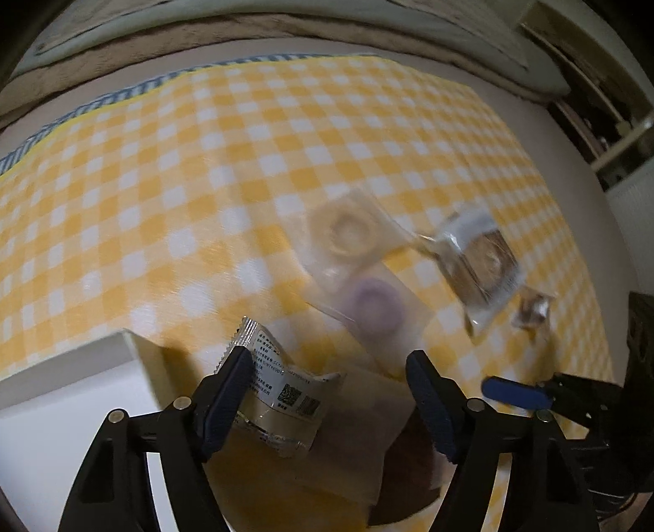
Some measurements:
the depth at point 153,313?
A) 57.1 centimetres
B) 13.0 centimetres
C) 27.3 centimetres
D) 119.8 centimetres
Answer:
B
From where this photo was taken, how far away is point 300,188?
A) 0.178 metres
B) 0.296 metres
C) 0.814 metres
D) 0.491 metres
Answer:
A
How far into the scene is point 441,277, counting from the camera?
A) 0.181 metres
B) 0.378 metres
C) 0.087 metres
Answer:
A
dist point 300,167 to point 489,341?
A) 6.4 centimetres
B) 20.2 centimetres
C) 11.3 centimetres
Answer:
B
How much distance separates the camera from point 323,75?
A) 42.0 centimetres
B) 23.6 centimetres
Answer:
B
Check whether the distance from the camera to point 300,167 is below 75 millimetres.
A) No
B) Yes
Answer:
A
